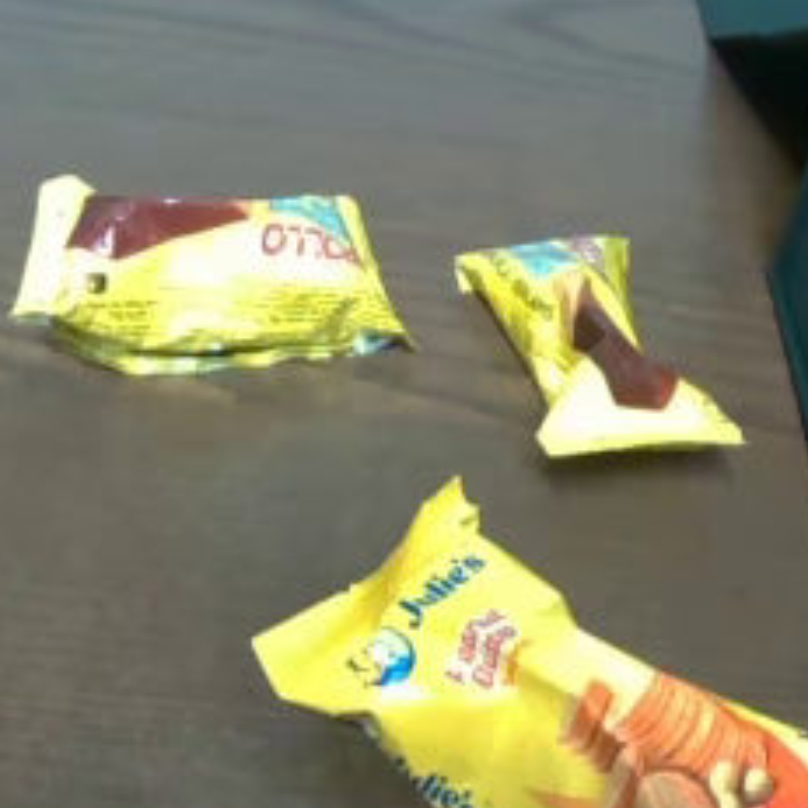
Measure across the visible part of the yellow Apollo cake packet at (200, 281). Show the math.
True size ≈ 9.5 cm
Endpoints: (25, 268), (381, 296)
Size in pixels = sqrt((381 - 25)^2 + (296 - 268)^2) = 357 px
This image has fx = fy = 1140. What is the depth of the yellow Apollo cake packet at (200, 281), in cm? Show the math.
Depth = focal length * true size / size in pixels = 1140 * 9.5 / 357 = 30.3 cm
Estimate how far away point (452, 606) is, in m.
0.23
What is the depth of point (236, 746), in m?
0.24
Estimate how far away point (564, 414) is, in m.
0.28
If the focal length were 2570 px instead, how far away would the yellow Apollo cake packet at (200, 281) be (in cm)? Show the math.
Depth = focal length * true size / size in pixels = 2570 * 9.5 / 357 = 68.4 cm
